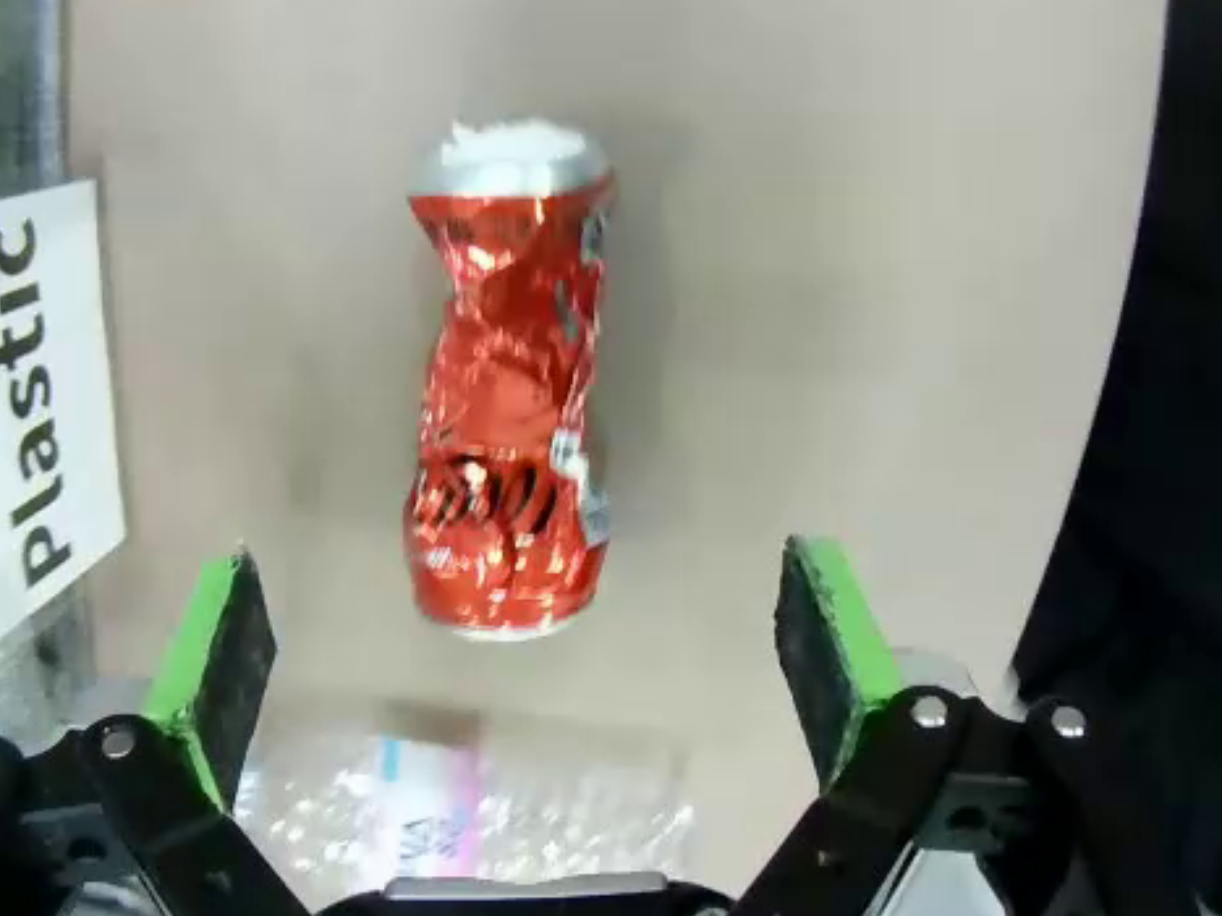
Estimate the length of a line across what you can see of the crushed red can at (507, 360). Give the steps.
True span ≈ 12.7 cm
Opposite edges: (505, 640), (509, 124)
Span in the image = √((509 - 505)² + (640 - 124)²) = 516 px
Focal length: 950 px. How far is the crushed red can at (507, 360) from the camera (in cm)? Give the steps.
Distance = focal length × true span / span in the image = 950 × 12.7 / 516 = 23.4 cm
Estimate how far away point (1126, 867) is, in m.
0.069
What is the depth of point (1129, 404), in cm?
28.9
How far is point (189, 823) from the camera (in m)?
0.086
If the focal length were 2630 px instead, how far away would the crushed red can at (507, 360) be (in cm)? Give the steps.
Distance = focal length × true span / span in the image = 2630 × 12.7 / 516 = 64.7 cm
